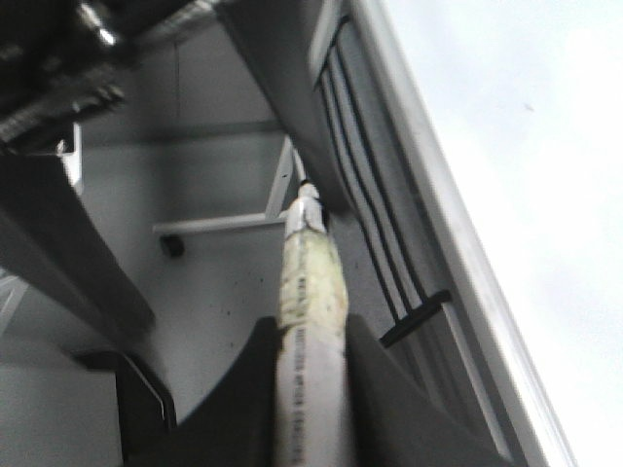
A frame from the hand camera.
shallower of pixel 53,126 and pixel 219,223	Pixel 53,126
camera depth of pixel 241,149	135.3 cm
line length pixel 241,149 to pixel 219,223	25.6 cm
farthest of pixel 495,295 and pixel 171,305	Pixel 171,305
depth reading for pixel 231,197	128.0 cm
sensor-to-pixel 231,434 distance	6.7 cm
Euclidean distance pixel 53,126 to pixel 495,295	30.5 cm
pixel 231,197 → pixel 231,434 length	123.6 cm
